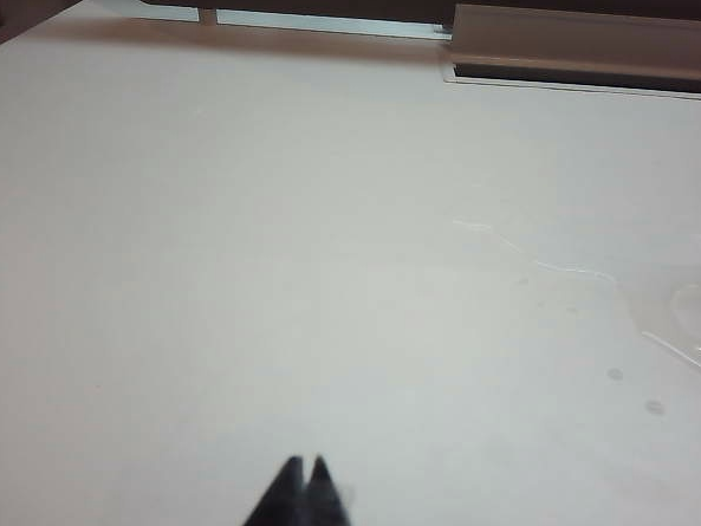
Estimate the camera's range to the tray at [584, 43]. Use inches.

Around 25.6in.

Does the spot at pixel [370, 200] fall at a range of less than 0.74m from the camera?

Yes.

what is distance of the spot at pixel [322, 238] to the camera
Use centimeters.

Around 35.3cm.

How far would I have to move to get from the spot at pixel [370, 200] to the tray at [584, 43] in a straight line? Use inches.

Around 17.0in.

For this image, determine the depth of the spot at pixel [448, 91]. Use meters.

Around 0.568m.

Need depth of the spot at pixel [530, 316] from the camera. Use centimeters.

Around 30.2cm.

